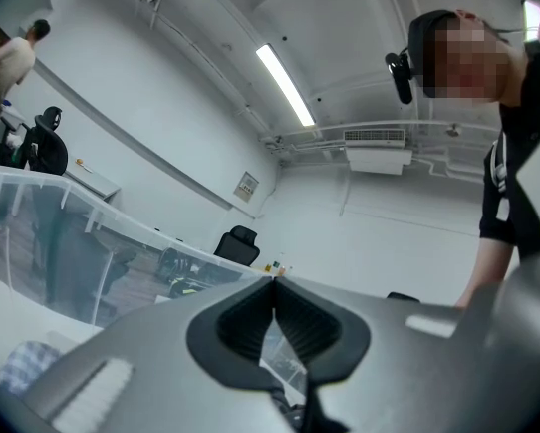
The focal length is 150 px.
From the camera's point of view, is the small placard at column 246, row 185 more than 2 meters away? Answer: yes
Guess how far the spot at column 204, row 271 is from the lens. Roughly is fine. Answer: 0.3 meters
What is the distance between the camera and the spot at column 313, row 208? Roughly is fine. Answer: 2.8 meters
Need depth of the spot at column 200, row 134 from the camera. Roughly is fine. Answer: 2.2 meters
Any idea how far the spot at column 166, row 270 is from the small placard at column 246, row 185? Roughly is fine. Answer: 3.0 meters
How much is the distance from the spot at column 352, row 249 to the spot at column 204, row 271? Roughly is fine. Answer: 2.4 meters
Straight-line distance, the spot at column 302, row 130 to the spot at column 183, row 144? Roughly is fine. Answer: 2.0 meters
